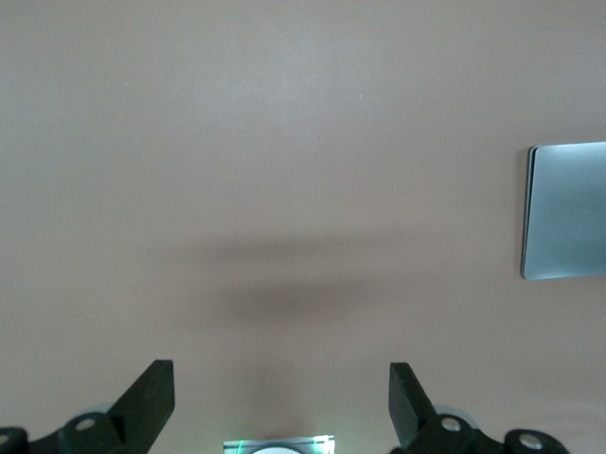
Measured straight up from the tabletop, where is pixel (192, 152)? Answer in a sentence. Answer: Its height is 0.0 centimeters.
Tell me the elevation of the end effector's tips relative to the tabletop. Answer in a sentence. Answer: The tips are 40.1 centimeters up.
